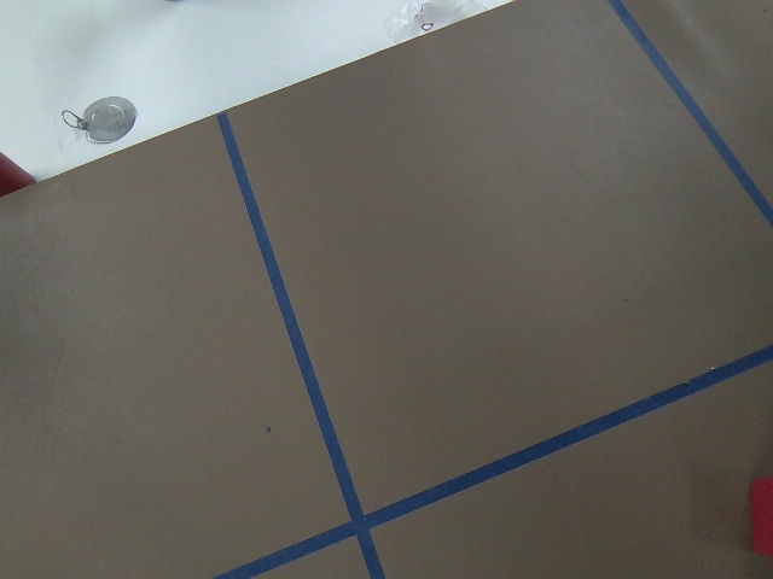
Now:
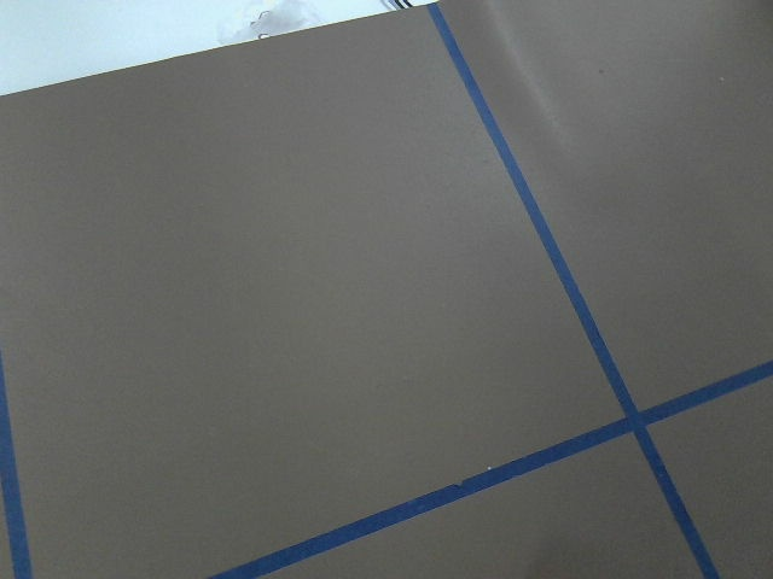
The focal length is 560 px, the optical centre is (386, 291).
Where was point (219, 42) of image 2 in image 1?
[390, 38]
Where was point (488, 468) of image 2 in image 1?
[711, 368]
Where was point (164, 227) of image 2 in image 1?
[399, 193]
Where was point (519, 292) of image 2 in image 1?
[717, 217]
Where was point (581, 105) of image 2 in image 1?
[750, 45]
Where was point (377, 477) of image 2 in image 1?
[613, 380]
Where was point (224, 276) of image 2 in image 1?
[454, 228]
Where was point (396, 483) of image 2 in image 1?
[631, 384]
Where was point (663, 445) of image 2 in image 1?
out of view
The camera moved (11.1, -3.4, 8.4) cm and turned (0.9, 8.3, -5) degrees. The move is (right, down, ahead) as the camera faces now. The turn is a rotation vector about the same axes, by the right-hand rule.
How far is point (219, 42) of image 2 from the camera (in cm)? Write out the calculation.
Same point in image 1: (390, 38)
Lens distortion: small
With the camera's turn undone = (390, 38) rotated by (-0.9, -8.3, 5) degrees = (331, 45)
Parallax in x = 331 - 219 = 112 px
Pixels from centre = 331 - 386 = -55 px
Depth = (focal length × move right - pixels from centre × move ahead) / parallax = (560 × 11.1 - (-55) × 8.4) / 112 = (6216 - (-462)) / 112 = 6678 / 112 = 59.6 cm
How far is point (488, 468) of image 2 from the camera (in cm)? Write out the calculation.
Same point in image 1: (711, 368)
Lens distortion: small
With the camera's turn undone = (711, 368) rotated by (-0.9, -8.3, 5) degrees = (603, 394)
Parallax in x = 603 - 488 = 115 px
Pixels from centre = 603 - 386 = 217 px
Depth = (focal length × move right - pixels from centre × move ahead) / parallax = (560 × 11.1 - 217 × 8.4) / 115 = (6216 - 1822.8) / 115 = 4393.2 / 115 = 38.2 cm
